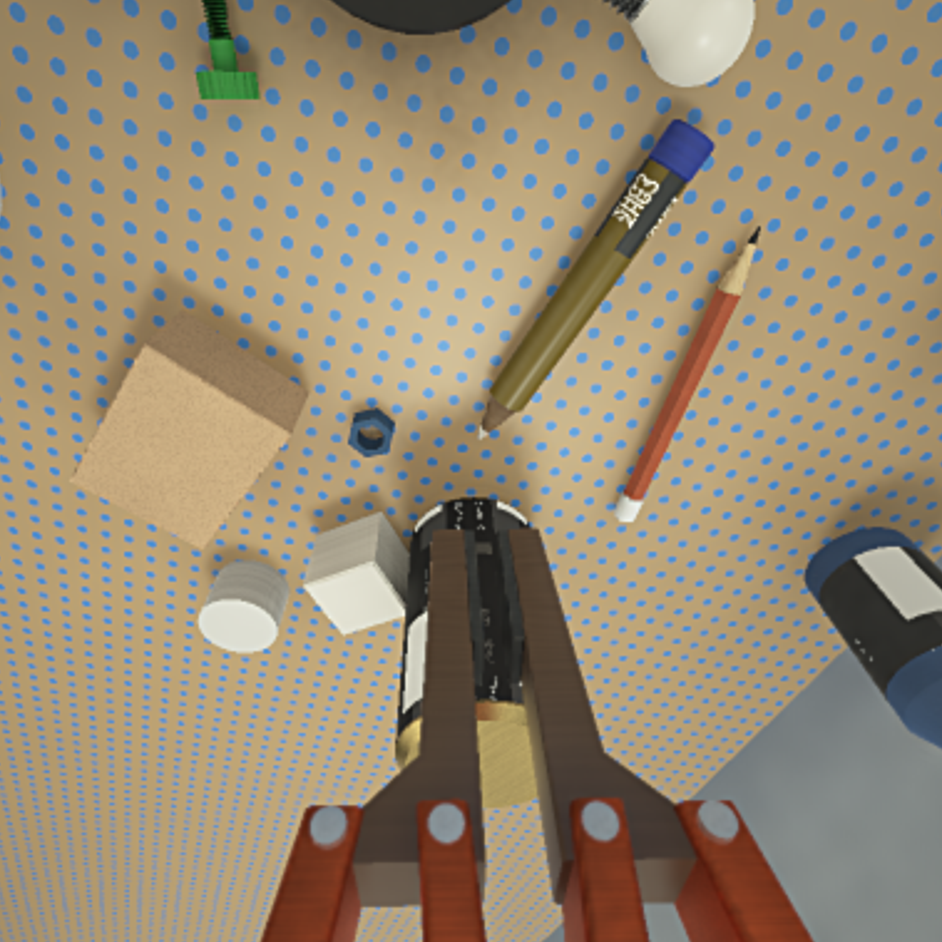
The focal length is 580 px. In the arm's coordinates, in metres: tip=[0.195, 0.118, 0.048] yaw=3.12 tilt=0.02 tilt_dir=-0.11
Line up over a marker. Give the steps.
Marker: at (597, 267)
Where the gripper would land: (466, 327)
Offset right in the image ≈ 0.048 m
Offset up in the image ≈ 0.029 m
Image right, in the arm's axes = (cos(yaw), sin(yaw)) = (cos(3.12), sin(3.12)) = (-1.000, 0.022)
Image up, in the arm's axes = (-sin(yaw), cos(yaw)) = (-0.022, -1.000)
Move = offset right · image right + offset up · image up = 0.048 · (-1.000, 0.022) + 0.029 · (-0.022, -1.000) = (-0.049, -0.028) m
New position = tip + move = (0.195, 0.118) + (-0.049, -0.028) = (0.146, 0.090) m
Distance to move = √((-0.049)² + (-0.028)²) = 0.056 m
Lined up before the move (within 0.02 m)? 0.056 ≥ 0.02, so no
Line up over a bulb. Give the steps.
Bulb: at (677, 8)
Where the gripper would land: (466, 327)
Offset right in the image ≈ 0.060 m
Offset up in the image ≈ 0.105 m
Image right, in the arm's axes = (cos(yaw), sin(yaw)) = (cos(3.12), sin(3.12)) = (-1.000, 0.022)
Image up, in the arm's axes = (-sin(yaw), cos(yaw)) = (-0.022, -1.000)
Move = offset right · image right + offset up · image up = 0.060 · (-1.000, 0.022) + 0.105 · (-0.022, -1.000) = (-0.062, -0.104) m
New position = tip + move = (0.195, 0.118) + (-0.062, -0.104) = (0.133, 0.014) m
Distance to move = √((-0.062)² + (-0.104)²) = 0.121 m
Lined up before the move (within 0.02 m)? 0.121 ≥ 0.02, so no
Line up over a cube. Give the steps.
Cube: at (359, 572)
Where the gripper would land: (466, 327)
Offset right in the image ≈ -0.050 m
Offset up in the image ≈ -0.105 m
Image right, in the arm's axes = (cos(yaw), sin(yaw)) = (cos(3.12), sin(3.12)) = (-1.000, 0.022)
Image up, in the arm's axes = (-sin(yaw), cos(yaw)) = (-0.022, -1.000)
Move = offset right · image right + offset up · image up = -0.050 · (-1.000, 0.022) + (-0.105) · (-0.022, -1.000) = (0.052, 0.104) m
New position = tip + move = (0.195, 0.118) + (0.052, 0.104) = (0.247, 0.222) m
Distance to move = √(0.052² + 0.104²) = 0.116 m
Lined up before the move (within 0.02 m)? 0.116 ≥ 0.02, so no
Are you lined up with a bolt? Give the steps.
Bolt: at (224, 58)
Where the gripper would land: (466, 327)
Offset right in the image ≈ -0.078 m
Offset up in the image ≈ 0.096 m
Image right, in the arm's axes = (cos(yaw), sin(yaw)) = (cos(3.12), sin(3.12)) = (-1.000, 0.022)
Image up, in the arm's axes = (-sin(yaw), cos(yaw)) = (-0.022, -1.000)
Move = offset right · image right + offset up · image up = -0.078 · (-1.000, 0.022) + 0.096 · (-0.022, -1.000) = (0.076, -0.098) m
New position = tip + move = (0.195, 0.118) + (0.076, -0.098) = (0.271, 0.020) m
Distance to move = √(0.076² + (-0.098)²) = 0.124 m
Lined up (within 0.02 m)? 0.124 ≥ 0.02, so no
